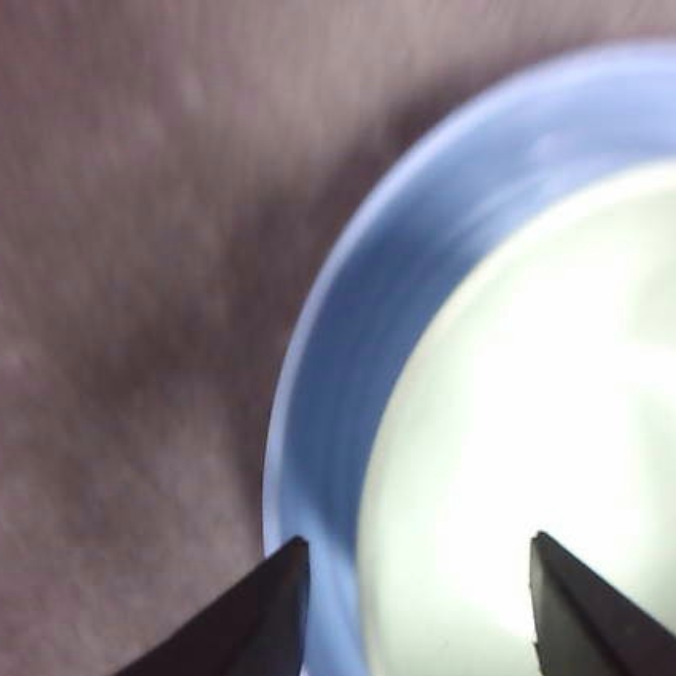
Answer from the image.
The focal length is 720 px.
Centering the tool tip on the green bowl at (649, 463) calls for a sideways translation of six centimetres right.
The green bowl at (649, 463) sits nineteen centimetres from the camera.
